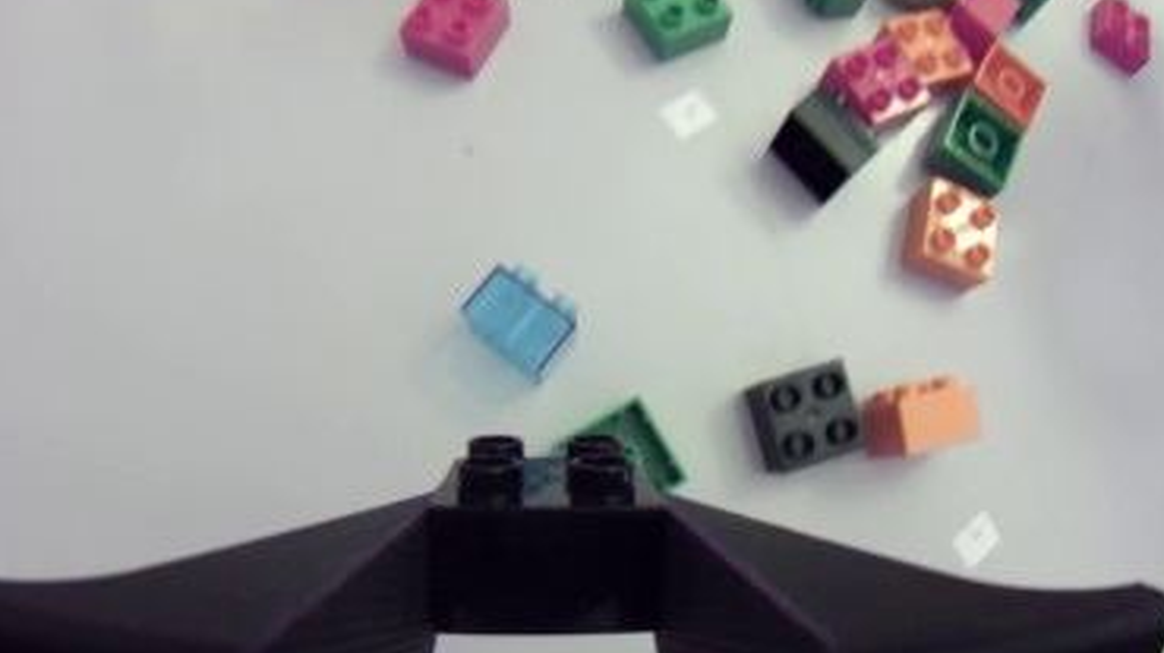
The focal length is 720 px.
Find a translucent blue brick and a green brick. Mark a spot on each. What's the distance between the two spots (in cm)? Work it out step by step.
Translucent blue brick: at (522, 320), depth ~ 21.8 cm
Green brick: at (676, 7), depth ~ 25.1 cm
Offset across the image ~ 13.1 cm
Depth offset = 25.1 - 21.8 = 3.3 cm
Distance = sqrt(offset across the image**2 + depth offset**2) = sqrt(13.1**2 + 3.3**2) = 13.5 cm
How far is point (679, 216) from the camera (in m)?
0.256
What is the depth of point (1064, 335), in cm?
24.2
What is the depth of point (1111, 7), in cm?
25.5
